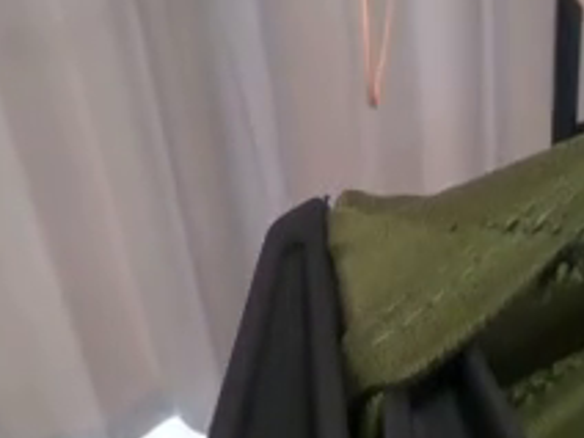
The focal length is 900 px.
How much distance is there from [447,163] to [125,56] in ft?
2.061

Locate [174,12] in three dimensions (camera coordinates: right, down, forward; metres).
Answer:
(-0.156, -0.280, 1.233)

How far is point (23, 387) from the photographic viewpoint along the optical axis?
1.354 m

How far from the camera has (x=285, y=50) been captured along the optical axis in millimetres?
1336

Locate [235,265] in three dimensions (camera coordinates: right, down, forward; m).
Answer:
(-0.085, 0.075, 1.427)

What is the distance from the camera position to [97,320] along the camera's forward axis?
136.6 centimetres

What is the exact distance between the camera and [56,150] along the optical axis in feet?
4.050

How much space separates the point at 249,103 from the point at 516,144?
1.789 feet

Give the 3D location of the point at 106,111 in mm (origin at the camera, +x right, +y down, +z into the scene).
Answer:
(-253, -148, 1243)

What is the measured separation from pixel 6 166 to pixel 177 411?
0.526m

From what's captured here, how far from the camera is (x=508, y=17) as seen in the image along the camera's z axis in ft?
4.947

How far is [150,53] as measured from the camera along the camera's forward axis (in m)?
1.237

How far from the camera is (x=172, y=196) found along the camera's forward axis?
1329 mm

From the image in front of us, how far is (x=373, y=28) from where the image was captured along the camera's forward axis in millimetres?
1403

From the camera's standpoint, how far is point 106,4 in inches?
46.71
